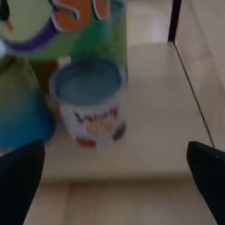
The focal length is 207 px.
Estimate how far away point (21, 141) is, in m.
0.18
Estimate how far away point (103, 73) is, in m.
0.18
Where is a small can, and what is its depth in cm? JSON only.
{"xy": [88, 102], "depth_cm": 16.4}
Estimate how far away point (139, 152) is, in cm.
18.9
